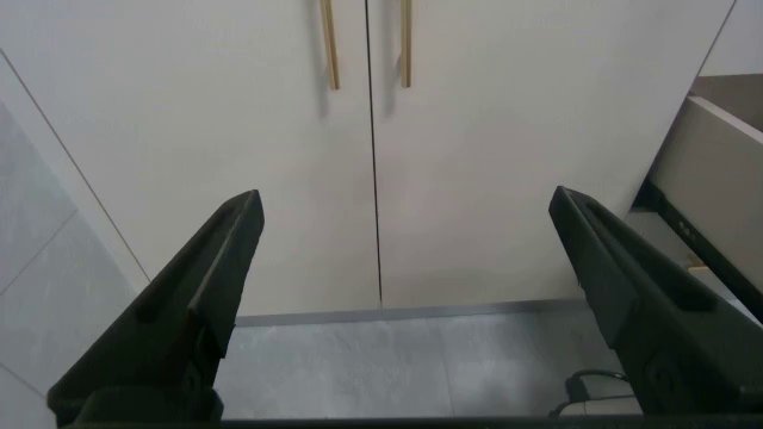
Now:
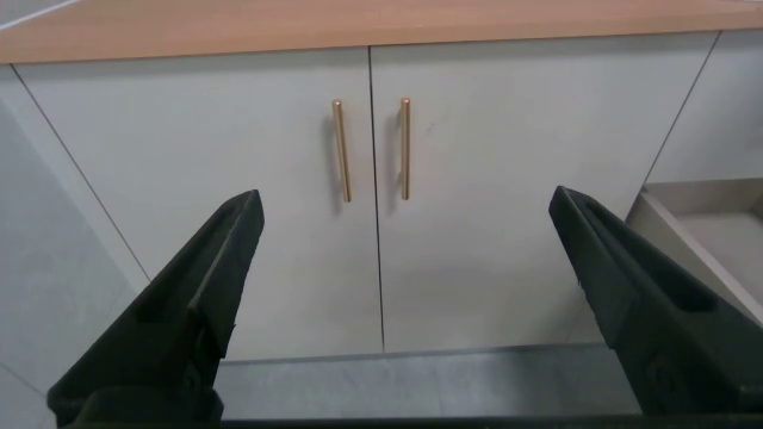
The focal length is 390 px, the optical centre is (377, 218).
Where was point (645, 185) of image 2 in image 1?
[695, 85]
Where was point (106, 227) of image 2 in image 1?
[43, 127]
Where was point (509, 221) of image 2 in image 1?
[530, 130]
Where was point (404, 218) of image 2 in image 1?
[404, 120]
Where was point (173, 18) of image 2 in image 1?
out of view
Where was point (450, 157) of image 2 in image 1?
[460, 33]
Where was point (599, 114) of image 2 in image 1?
out of view
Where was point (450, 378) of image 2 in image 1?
[456, 341]
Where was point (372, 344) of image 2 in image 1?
[369, 300]
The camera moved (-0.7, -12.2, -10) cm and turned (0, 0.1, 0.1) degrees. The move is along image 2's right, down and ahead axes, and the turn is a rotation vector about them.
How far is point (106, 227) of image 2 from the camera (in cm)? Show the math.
Match in image 1: (43, 127)
Lens distortion: small
Without the rotation = (43, 127) rotated by (0, -0.1, -0.1) degrees = (42, 127)
Shift in y = 127 - 227 = -100 px
Pixels from centre = 127 - 218 = -91 px
Depth = (focal length * move down - pixels from centre * move ahead) / shift = (390 * (-12.2) - (-91) * (-10)) / (-100) = (-4758 - 910) / (-100) = -5668 / (-100) = 56.7 cm
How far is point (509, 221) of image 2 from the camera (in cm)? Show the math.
Match in image 1: (530, 130)
Lens distortion: small
Without the rotation = (530, 130) rotated by (0, -0.1, -0.1) degrees = (529, 130)
Shift in y = 130 - 221 = -91 px
Pixels from centre = 130 - 218 = -88 px
Depth = (focal length * move down - pixels from centre * move ahead) / shift = (390 * (-12.2) - (-88) * (-10)) / (-91) = (-4758 - 880) / (-91) = -5638 / (-91) = 62.0 cm
